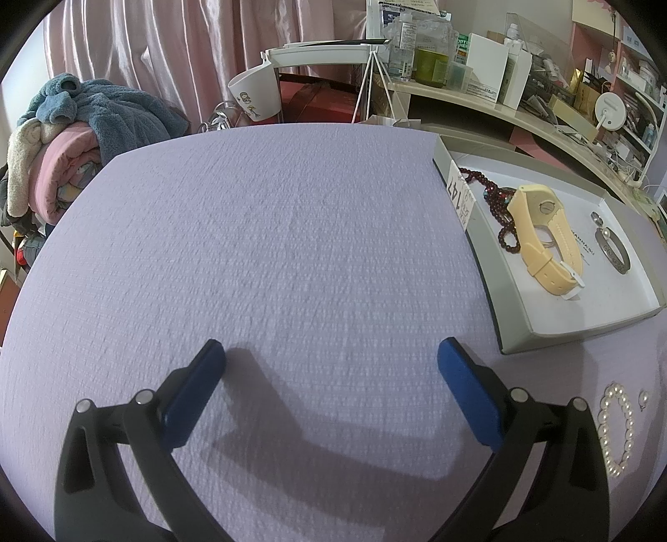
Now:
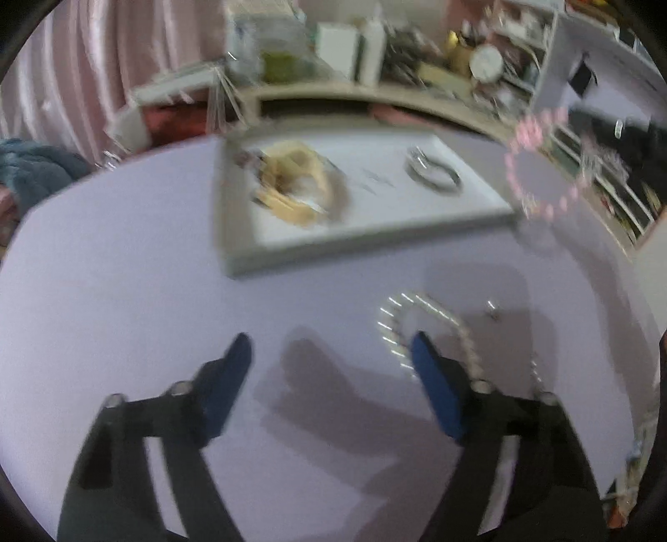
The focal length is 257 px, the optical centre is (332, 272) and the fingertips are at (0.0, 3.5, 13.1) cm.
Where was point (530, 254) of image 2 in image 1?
[661, 347]
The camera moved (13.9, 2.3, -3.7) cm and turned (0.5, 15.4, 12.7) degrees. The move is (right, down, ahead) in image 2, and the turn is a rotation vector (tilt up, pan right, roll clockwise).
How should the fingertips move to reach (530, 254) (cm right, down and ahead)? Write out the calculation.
Match in image 1: (661, 347)
Lens distortion: too large to triangulate
Depth by eye ≈ 21.2 cm
Right of the camera ≈ 21.1 cm
Down from the camera ≈ -1.9 cm
From the fingertips = (right, down, depth) - fingertips = (21.1, -1.9, 21.2) - (0.0, 3.5, 13.1) = (21.1, -5.4, 8.1) cm
Between the fingers? no
